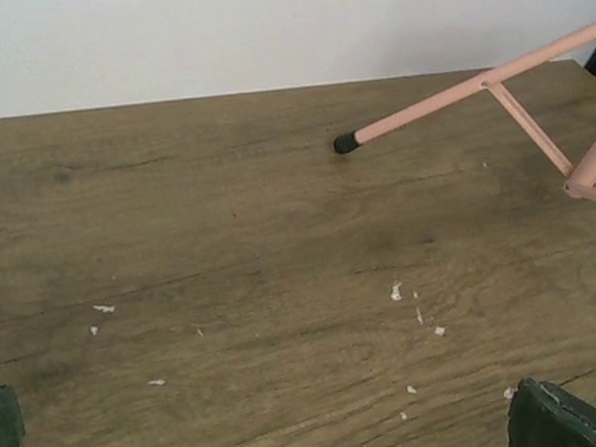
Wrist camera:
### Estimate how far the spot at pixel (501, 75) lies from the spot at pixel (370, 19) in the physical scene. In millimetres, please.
195 millimetres

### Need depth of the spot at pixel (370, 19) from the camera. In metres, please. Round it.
0.66 metres

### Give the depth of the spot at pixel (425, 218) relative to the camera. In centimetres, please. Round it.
58 centimetres

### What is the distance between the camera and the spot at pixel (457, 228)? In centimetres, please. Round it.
58 centimetres

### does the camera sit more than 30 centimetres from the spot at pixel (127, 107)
Yes

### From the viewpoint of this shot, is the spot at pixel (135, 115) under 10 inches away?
No

